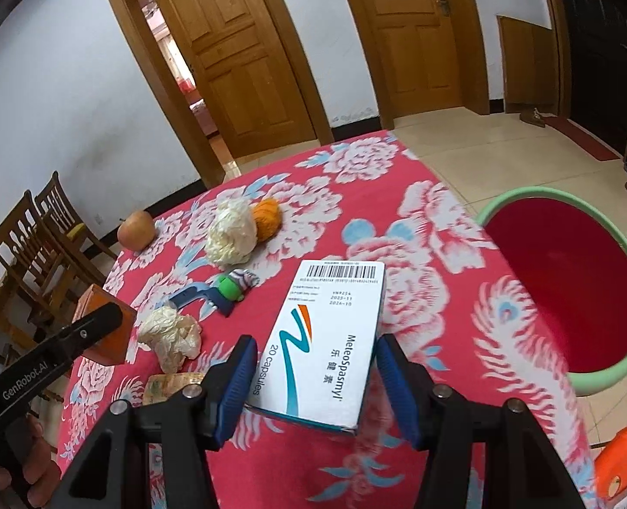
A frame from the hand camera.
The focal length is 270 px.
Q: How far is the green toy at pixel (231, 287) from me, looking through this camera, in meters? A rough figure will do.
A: 0.23 meters.
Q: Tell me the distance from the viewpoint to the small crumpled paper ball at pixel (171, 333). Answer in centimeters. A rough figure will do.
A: 20 centimeters.
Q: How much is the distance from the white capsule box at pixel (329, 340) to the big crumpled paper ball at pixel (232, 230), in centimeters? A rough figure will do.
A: 17 centimeters.
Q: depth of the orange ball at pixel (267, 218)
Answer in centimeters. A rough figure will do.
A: 28 centimeters.
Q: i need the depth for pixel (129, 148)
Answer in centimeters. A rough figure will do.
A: 148 centimeters.
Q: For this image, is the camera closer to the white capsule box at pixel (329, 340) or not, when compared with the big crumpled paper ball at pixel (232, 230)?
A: Yes.
